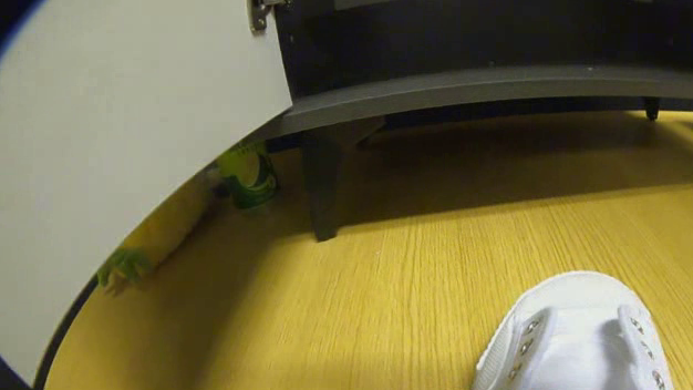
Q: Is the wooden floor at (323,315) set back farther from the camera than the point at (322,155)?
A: no
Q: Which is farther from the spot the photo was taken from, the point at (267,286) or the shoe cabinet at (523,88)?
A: Given the point at (267,286) and the shoe cabinet at (523,88), the farther one from the lens is the point at (267,286).
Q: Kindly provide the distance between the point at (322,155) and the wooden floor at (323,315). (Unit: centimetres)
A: The distance from the point at (322,155) to the wooden floor at (323,315) is 14.6 cm.
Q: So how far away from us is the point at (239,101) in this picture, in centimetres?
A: In camera coordinates, the point at (239,101) has a depth of 21.3 cm.
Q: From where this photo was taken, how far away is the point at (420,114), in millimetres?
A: In this image, the depth of the point at (420,114) is roughly 541 mm.
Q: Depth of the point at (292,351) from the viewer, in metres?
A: Measured from the camera, the point at (292,351) is 0.215 m away.
